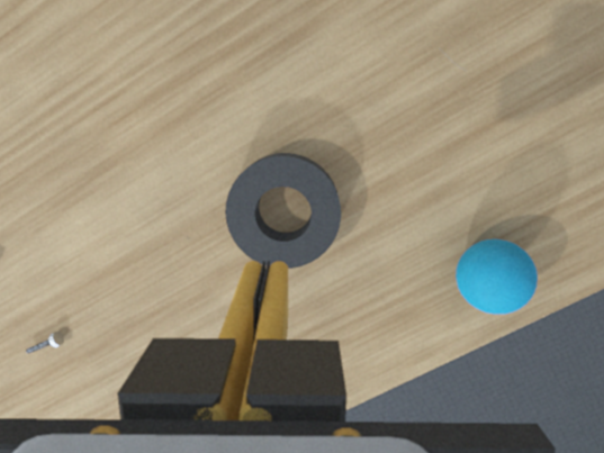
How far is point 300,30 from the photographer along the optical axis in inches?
8.94

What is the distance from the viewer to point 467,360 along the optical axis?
4.067ft

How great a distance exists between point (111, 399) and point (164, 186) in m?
0.16

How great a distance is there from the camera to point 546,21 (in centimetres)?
22.1

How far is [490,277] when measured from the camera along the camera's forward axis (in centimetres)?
22.1

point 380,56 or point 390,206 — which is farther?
point 390,206

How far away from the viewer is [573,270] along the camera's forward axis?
259 mm

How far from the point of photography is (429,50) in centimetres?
22.7

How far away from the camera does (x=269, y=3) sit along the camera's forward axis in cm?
22.4

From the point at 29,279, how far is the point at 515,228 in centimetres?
30.8

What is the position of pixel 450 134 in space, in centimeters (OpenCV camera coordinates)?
(8.6, -5.3, 23.9)

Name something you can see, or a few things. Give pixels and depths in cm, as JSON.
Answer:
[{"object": "ball", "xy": [496, 277], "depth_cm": 21.9}, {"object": "bolt", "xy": [53, 341], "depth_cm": 27.5}]

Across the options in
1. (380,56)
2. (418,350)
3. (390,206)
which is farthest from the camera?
(418,350)

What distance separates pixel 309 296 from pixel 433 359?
0.09 meters

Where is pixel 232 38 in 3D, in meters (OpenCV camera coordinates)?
(-0.038, -0.103, 0.230)

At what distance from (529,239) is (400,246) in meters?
0.08

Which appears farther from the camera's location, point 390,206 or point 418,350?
point 418,350

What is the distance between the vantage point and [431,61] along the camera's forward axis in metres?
0.23
